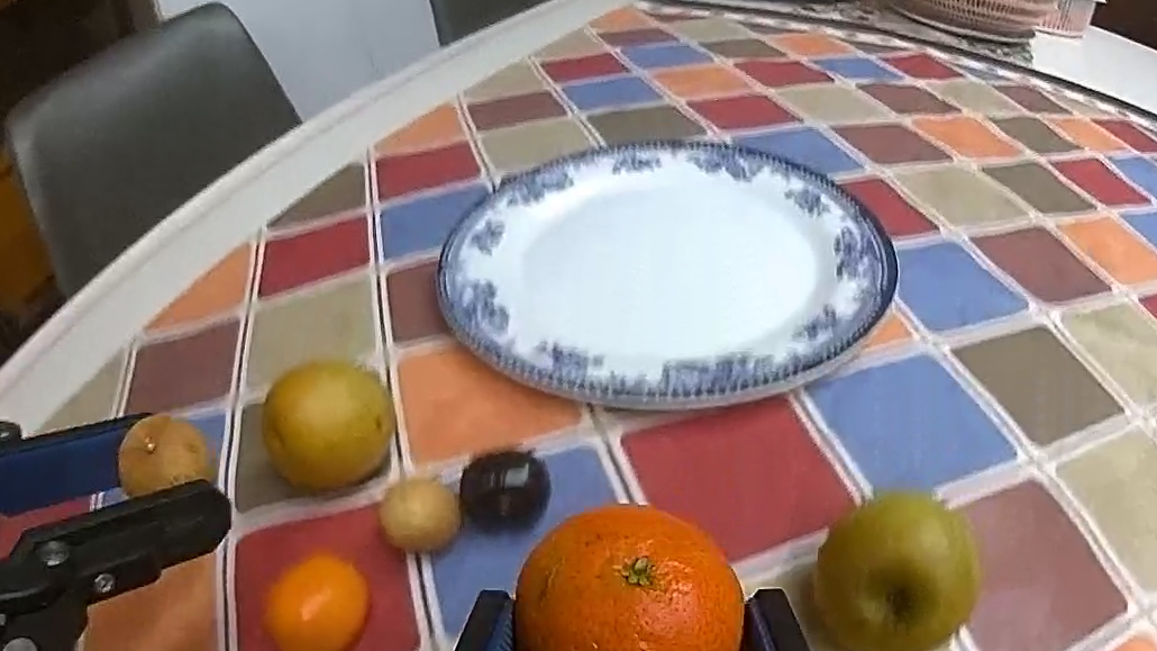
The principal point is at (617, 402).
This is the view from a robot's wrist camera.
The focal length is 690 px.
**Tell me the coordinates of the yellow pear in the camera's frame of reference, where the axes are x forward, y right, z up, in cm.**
(22.0, -10.2, -0.1)

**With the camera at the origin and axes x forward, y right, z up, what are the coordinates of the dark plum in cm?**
(22.0, -4.0, -2.1)

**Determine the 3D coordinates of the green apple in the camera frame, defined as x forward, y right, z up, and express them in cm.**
(17.0, 7.0, -3.9)

